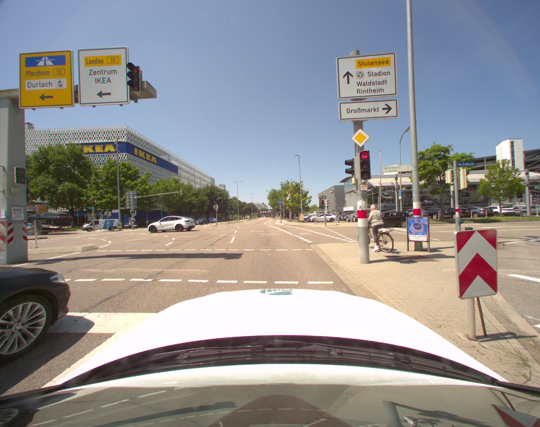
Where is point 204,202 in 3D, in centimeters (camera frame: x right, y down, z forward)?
(-2322, -320, 6799)

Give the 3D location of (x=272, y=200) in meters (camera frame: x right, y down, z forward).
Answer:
(-0.48, -3.97, 66.21)

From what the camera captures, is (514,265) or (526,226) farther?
(526,226)

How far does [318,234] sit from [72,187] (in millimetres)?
53071

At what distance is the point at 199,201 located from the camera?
67.5m

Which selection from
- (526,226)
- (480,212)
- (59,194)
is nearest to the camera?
(526,226)

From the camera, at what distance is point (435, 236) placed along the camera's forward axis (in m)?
11.2

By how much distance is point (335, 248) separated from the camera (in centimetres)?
844

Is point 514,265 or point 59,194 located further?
point 59,194

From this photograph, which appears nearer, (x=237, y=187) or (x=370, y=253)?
(x=370, y=253)

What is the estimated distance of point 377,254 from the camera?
23.2 feet

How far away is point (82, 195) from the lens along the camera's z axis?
42709 millimetres

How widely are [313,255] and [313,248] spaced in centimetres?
131

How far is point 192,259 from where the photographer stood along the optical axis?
6.79 m

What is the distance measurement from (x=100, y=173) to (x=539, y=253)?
196 feet

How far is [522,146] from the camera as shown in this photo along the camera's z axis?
74.0 metres

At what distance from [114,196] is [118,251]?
4259 cm

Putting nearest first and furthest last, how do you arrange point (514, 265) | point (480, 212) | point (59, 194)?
point (514, 265) → point (480, 212) → point (59, 194)

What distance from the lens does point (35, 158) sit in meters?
43.3

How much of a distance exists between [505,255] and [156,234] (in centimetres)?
2177

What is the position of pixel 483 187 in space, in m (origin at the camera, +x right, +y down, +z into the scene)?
(26.15, -3.05, 25.25)

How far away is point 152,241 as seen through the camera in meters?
12.2

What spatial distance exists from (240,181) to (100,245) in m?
41.2
